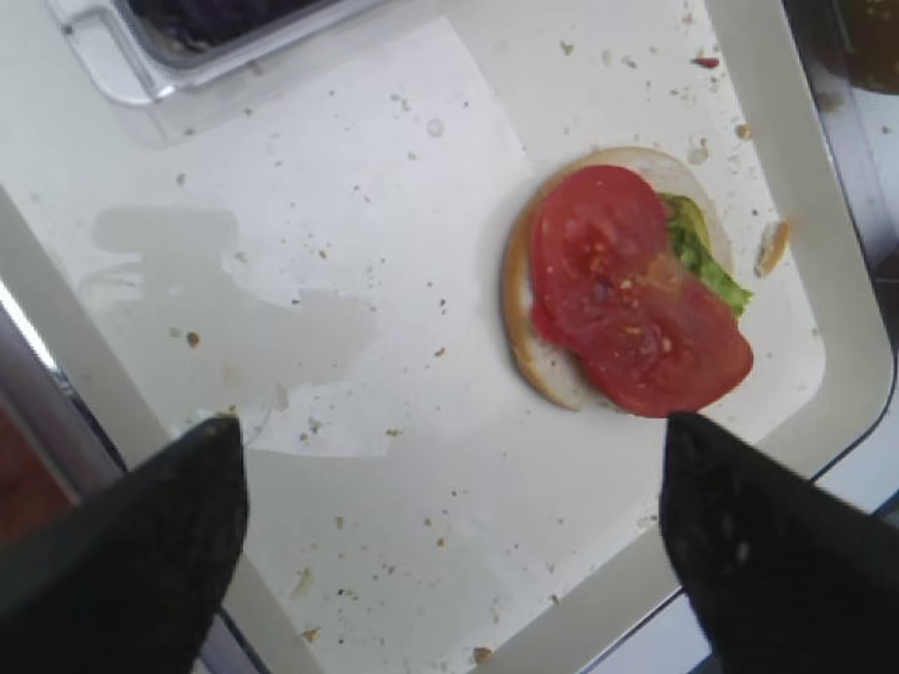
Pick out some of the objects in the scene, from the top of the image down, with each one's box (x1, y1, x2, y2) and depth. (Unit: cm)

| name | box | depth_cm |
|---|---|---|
| white tray | [0, 0, 892, 674] | 21.3 |
| clear plastic container | [48, 0, 392, 105] | 19.0 |
| bread bun | [501, 147, 732, 411] | 23.1 |
| red tomato slice | [531, 166, 753, 417] | 22.0 |
| green lettuce | [660, 195, 753, 317] | 23.3 |

